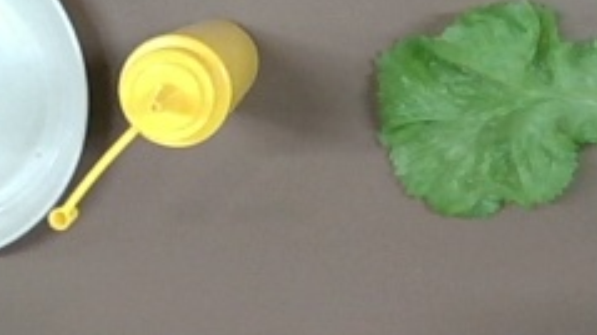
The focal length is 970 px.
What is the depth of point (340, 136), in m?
0.547
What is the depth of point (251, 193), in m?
0.559
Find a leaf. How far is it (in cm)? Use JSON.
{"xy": [493, 101], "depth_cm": 52.5}
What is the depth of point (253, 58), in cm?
52.5
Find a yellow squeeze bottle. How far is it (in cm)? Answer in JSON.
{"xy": [181, 81], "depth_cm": 39.5}
